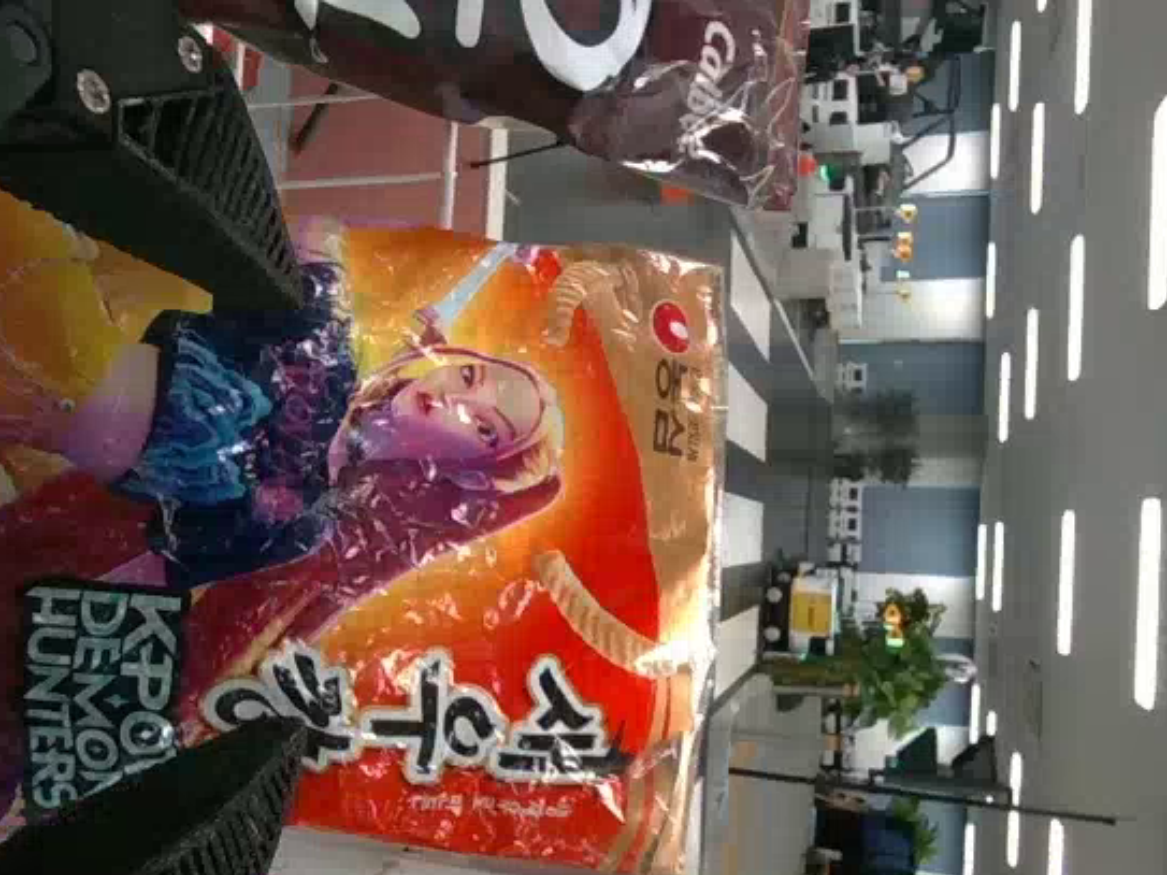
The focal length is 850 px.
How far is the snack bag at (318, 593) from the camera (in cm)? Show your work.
Actual span ~ 13.7 cm
Edge pixels: (308, 823), (335, 226)
Span in pixels = sqrt((335 - 308)**2 + (823 - 226)**2) = 598 px
Distance from the camera = focal length * actual span / span in pixels = 850 * 13.7 / 598 = 19.5 cm
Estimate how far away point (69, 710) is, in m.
0.17
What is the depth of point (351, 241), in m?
0.19
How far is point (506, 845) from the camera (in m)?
0.20
